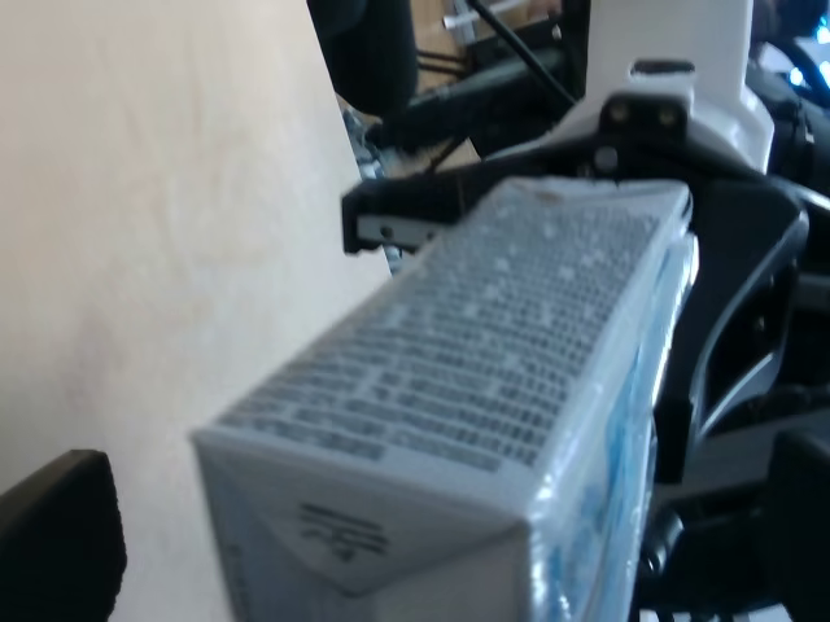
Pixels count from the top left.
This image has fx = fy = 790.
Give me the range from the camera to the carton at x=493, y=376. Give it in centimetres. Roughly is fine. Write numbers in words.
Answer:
Nine centimetres.
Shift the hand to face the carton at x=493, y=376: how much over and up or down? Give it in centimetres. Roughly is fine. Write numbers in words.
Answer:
Zero centimetres to the right, three centimetres up.
